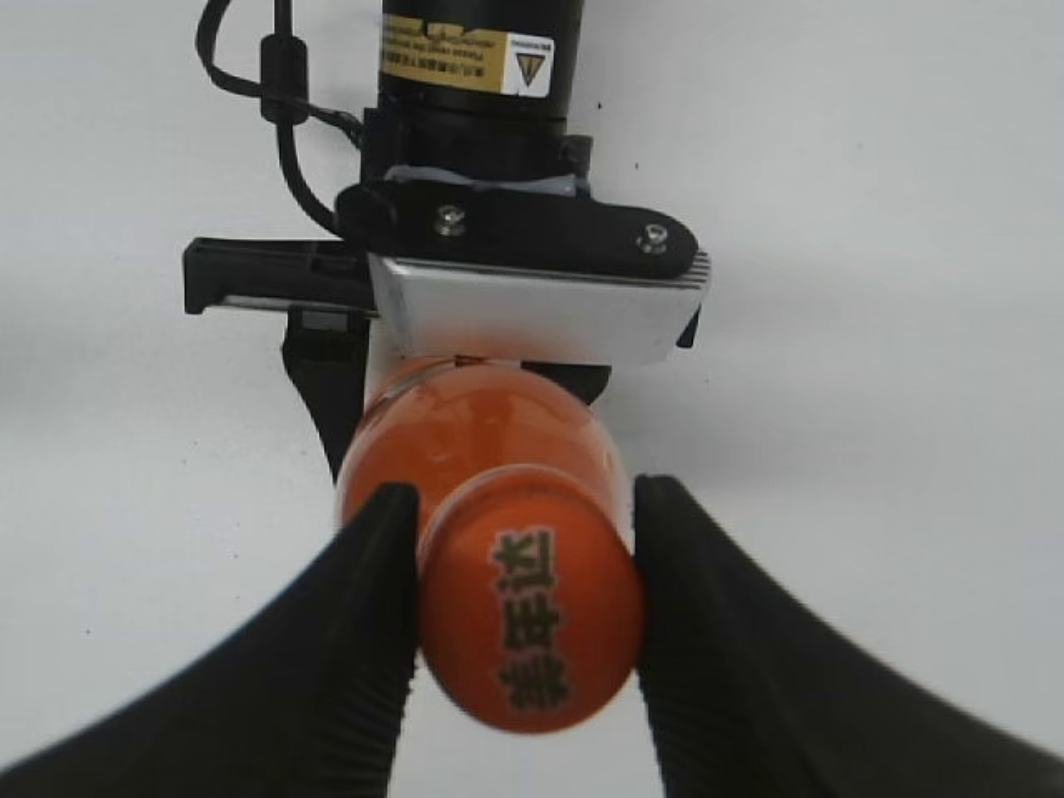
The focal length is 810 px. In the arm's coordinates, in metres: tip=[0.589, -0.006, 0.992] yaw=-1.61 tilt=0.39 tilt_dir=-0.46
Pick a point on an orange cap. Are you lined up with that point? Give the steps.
Orange cap: at (529, 599)
Going straight down, the gripper lands at: (528, 540)
Offset right in the image ≈ -0.004 m
Offset up in the image ≈ -0.001 m
Image right, in the arm's axes = (cos(yaw), sin(yaw)) = (cos(-1.61), sin(-1.61)) = (-0.039, -0.999)
Image up, in the arm's axes = (-sin(yaw), cos(yaw)) = (0.999, -0.039)
Move = offset right × image right + offset up × image up = -0.004 × (-0.039, -0.999) + (-0.001) × (0.999, -0.039) = (-0.001, 0.004) m
Goal = tip + move = (0.589, -0.006) + (-0.001, 0.004) = (0.588, -0.002) m
Length of the move = √((-0.001)² + 0.004²) = 0.004 m
Lined up (within 0.02 m)? 0.004 < 0.02, so yes
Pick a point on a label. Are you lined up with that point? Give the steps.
Label: at (441, 54)
Going straight down, the gripper lands at: (528, 540)
Offset right in the image ≈ -0.004 m
Offset up in the image ≈ 0.098 m
Image right, in the arm's axes = (cos(yaw), sin(yaw)) = (cos(-1.61), sin(-1.61)) = (-0.039, -0.999)
Image up, in the arm's axes = (-sin(yaw), cos(yaw)) = (0.999, -0.039)
Move = offset right × image right + offset up × image up = -0.004 × (-0.039, -0.999) + 0.098 × (0.999, -0.039) = (0.098, 0.000) m
Goal = tip + move = (0.589, -0.006) + (0.098, 0.000) = (0.687, -0.006) m
Length of the move = √(0.098² + 0.000²) = 0.098 m
Lined up (within 0.02 m)? 0.098 ≥ 0.02, so no
